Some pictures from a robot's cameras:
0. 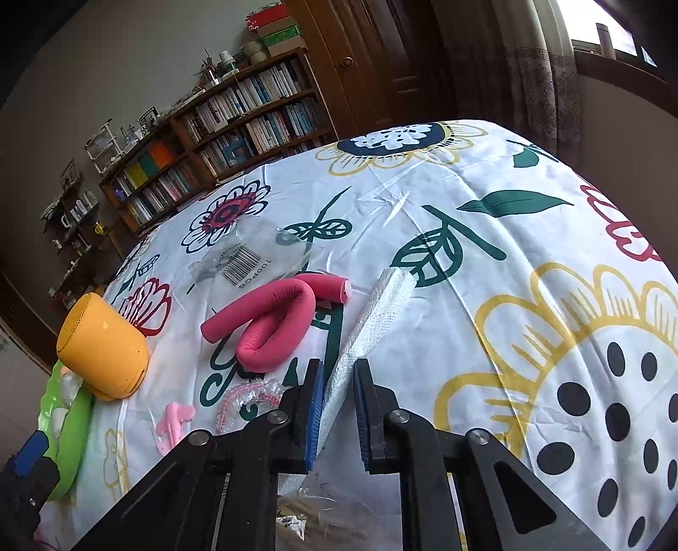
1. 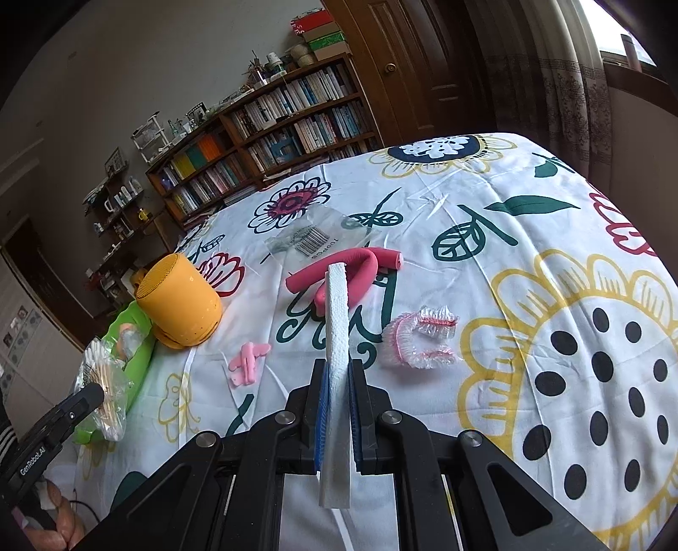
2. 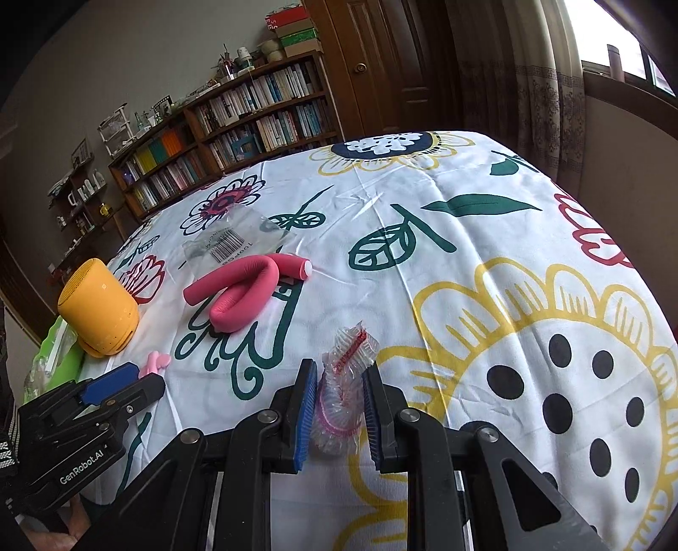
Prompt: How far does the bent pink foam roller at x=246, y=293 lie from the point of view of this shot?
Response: approx. 175 millimetres

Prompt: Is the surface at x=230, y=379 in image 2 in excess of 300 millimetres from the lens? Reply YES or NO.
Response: NO

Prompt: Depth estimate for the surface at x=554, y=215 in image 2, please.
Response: approx. 165 millimetres

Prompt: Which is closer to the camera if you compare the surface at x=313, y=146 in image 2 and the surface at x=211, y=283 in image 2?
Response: the surface at x=211, y=283 in image 2

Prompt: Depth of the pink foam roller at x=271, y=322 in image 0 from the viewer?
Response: approx. 152 millimetres

